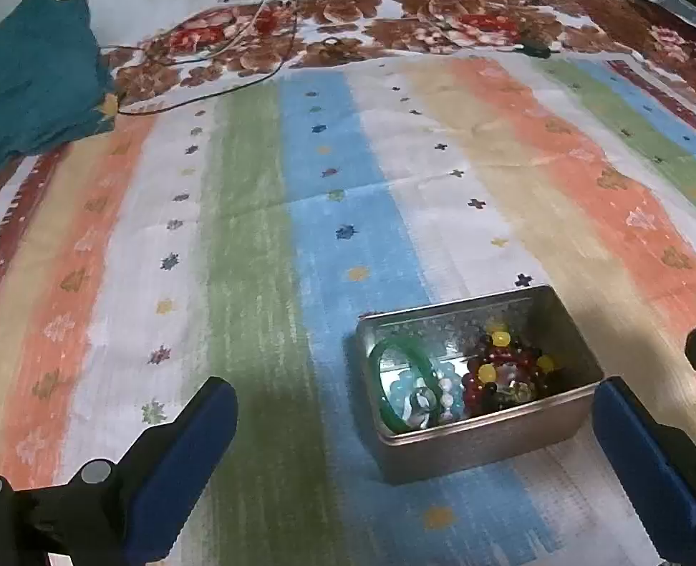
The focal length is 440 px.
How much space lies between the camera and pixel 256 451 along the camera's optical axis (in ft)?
0.934

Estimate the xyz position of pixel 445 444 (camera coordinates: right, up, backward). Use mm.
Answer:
(53, -91, -232)

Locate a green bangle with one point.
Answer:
(395, 379)

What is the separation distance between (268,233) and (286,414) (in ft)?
0.677

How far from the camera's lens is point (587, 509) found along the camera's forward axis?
217 mm

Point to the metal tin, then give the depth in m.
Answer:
[482,437], 0.234 m

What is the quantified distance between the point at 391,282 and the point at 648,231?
0.296 metres

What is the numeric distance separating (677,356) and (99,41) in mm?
1300

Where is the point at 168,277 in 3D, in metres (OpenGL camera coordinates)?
(-0.180, 0.004, -0.414)

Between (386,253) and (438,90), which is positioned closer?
(386,253)

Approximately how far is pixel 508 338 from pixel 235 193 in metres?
0.350

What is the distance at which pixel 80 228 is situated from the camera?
1.594 feet

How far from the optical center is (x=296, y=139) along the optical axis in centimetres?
58.0

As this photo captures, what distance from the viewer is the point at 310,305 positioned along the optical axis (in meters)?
0.378

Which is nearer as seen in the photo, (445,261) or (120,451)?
(120,451)

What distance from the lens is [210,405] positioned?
10.2 centimetres

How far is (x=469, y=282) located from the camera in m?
0.380

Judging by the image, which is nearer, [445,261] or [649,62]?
[445,261]

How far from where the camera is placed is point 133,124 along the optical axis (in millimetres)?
675
